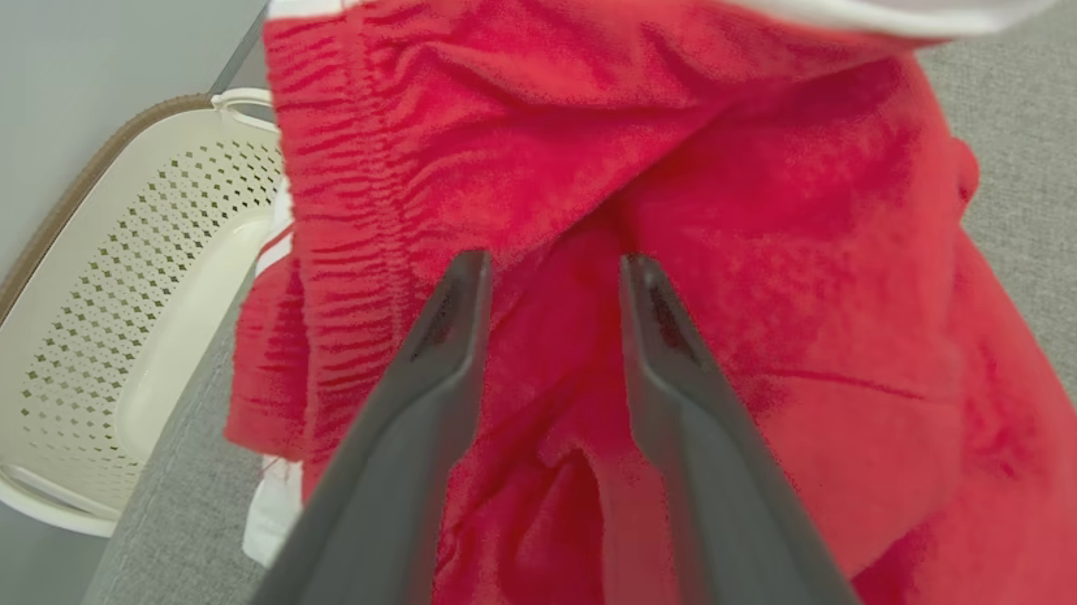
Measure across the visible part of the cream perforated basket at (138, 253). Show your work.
Actual span: about 31.4 cm
Endpoints: (5, 501), (224, 95)
Span in the image = sqrt((224 - 5)^2 + (501 - 95)^2) = 461 px
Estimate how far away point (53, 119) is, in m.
0.434
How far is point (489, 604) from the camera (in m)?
0.123
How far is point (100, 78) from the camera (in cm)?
46.1
